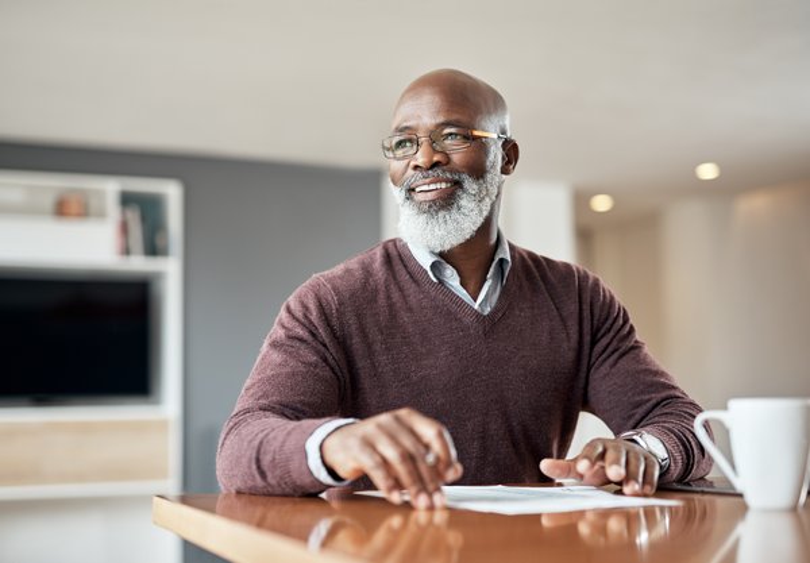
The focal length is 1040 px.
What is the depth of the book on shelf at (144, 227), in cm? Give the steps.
Edges: (145, 192), (145, 255)
Actual span ≈ 33.6 cm
Apparent span = 255 - 192 = 63 px
Depth = focal length * actual span / apparent span = 1040 * 33.6 / 63 = 554.7 cm
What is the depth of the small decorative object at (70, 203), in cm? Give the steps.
Edges: (54, 205), (87, 205)
Actual span ≈ 16.9 cm
Apparent span = 87 - 54 = 33 px
Depth = focal length * actual span / apparent span = 1040 * 16.9 / 33 = 532.6 cm
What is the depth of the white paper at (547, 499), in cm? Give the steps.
Edges: (446, 505), (679, 501)
Actual span ≈ 23.9 cm
Apparent span = sqrt((679 - 446)^2 + (505 - 501)^2) = 233 px
Depth = focal length * actual span / apparent span = 1040 * 23.9 / 233 = 106.7 cm
